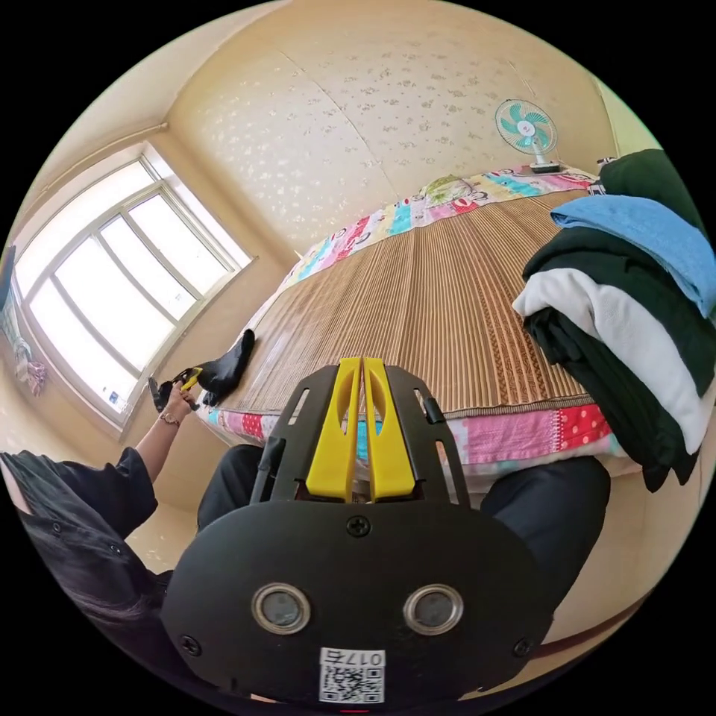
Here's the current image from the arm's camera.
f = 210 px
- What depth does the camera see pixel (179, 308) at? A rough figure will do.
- It's about 1278mm away.
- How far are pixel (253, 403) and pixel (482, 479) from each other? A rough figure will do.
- Straight line: 567mm.
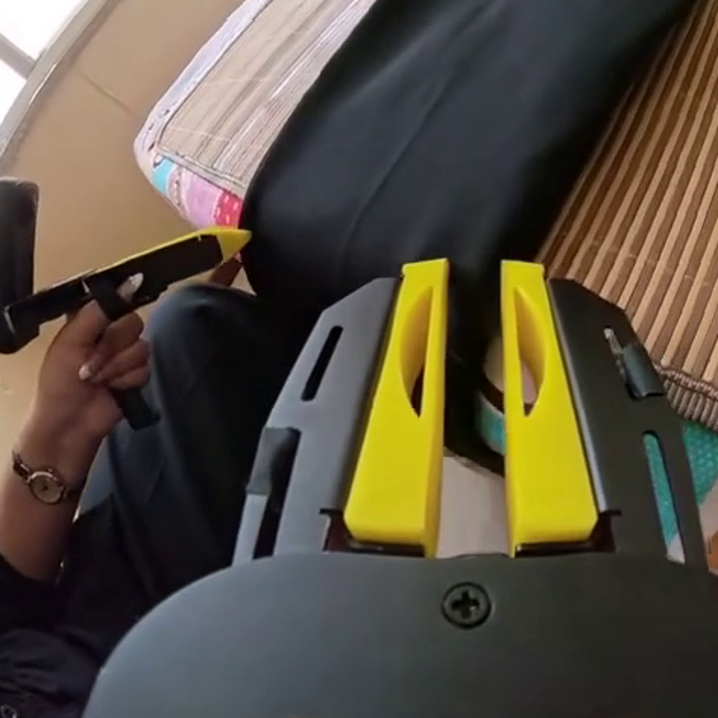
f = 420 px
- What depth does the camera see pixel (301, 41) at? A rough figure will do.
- It's about 444mm away.
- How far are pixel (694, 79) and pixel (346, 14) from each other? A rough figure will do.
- Straight line: 423mm.
